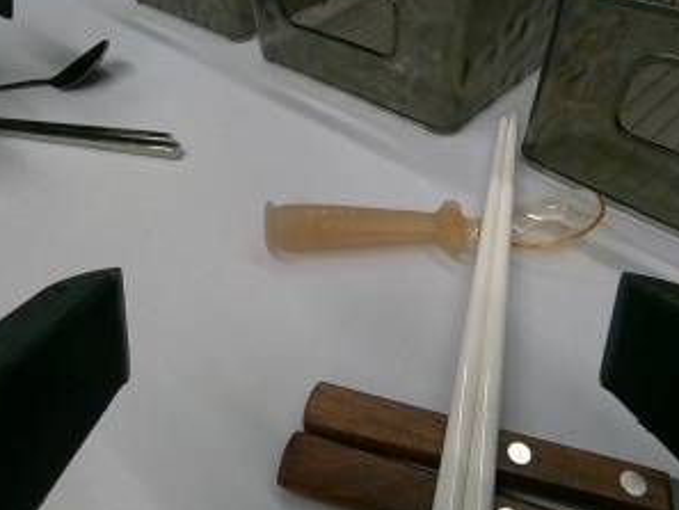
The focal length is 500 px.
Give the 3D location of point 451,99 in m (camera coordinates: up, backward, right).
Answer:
(0.073, -0.235, 0.052)

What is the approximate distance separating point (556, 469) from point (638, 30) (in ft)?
0.455

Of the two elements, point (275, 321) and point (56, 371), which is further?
point (275, 321)

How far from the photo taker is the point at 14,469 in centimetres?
6.0

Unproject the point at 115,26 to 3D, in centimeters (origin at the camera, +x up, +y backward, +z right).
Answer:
(18.2, -38.0, -17.8)

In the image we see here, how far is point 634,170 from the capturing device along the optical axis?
0.192 metres

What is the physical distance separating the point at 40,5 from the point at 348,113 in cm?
35.1

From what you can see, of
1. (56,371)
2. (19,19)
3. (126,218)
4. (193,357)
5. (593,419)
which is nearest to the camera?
(56,371)

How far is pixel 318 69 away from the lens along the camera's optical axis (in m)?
0.284

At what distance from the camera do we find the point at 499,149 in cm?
22.6

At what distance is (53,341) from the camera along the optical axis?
6.7 cm

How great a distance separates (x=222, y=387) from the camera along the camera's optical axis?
16.7 centimetres

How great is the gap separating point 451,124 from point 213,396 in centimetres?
16.7

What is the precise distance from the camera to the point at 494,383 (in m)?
0.149

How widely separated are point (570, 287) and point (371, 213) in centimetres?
7.7

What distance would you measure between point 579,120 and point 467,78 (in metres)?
0.056

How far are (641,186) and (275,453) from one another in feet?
0.543

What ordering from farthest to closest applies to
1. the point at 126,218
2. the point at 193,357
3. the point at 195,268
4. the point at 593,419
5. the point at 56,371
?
the point at 126,218
the point at 195,268
the point at 193,357
the point at 593,419
the point at 56,371

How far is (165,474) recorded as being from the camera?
0.149 m

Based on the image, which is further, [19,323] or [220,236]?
[220,236]

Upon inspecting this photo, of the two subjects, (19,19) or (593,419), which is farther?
(19,19)

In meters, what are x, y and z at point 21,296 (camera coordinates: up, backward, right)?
(-0.017, -0.201, -0.134)

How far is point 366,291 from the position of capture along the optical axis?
0.189m
